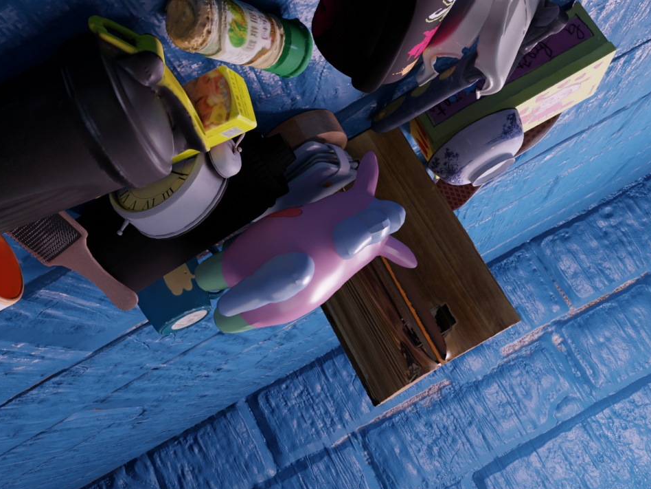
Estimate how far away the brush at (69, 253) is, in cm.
51.6
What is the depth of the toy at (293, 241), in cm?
55.9
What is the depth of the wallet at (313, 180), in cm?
65.5
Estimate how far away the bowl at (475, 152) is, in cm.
69.5
